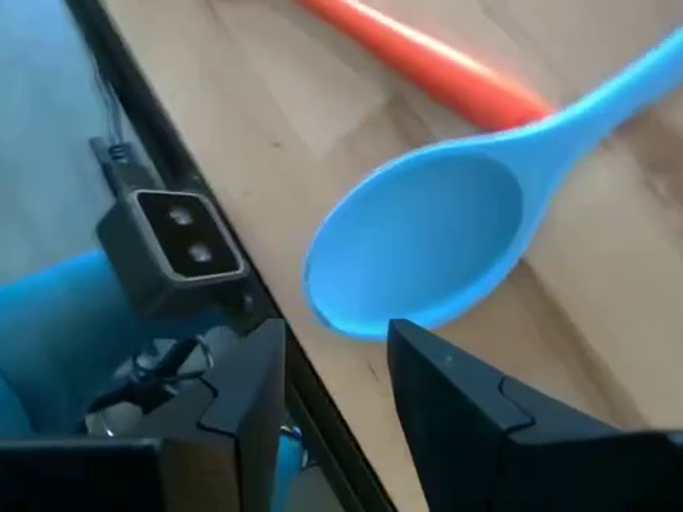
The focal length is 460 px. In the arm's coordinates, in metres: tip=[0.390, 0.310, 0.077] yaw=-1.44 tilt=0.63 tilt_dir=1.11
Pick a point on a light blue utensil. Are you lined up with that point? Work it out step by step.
Light blue utensil: at (421, 241)
Where the gripper would land if it went straight down: (425, 302)
Error right in the image: about -0.001 m
Error up in the image: about 0.022 m
Image right, in the arm's axes = (cos(yaw), sin(yaw)) = (cos(-1.44), sin(-1.44)) = (0.130, -0.991)
Image up, in the arm's axes = (-sin(yaw), cos(yaw)) = (0.991, 0.130)
Move = error right * image right + error up * image up = -0.001 * (0.130, -0.991) + 0.022 * (0.991, 0.130) = (0.022, 0.004) m
Goal = tip + move = (0.390, 0.310) + (0.022, 0.004) = (0.412, 0.314) m
Length of the move = sqrt(0.022^2 + 0.004^2) = 0.022 m
Lined up (within 0.02 m)? 0.022 >= 0.02, so no
